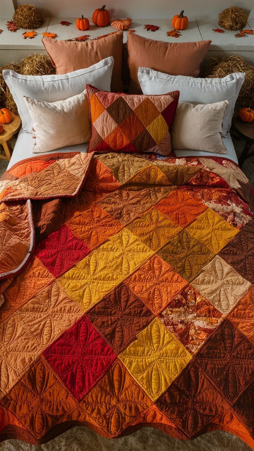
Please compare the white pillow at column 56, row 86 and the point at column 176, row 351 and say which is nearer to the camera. the point at column 176, row 351
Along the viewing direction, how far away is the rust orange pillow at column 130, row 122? 2.27 m
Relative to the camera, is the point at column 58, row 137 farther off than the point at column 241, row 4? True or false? false
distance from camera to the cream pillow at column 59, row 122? 2.30 m
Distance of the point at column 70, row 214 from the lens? 2.07 m
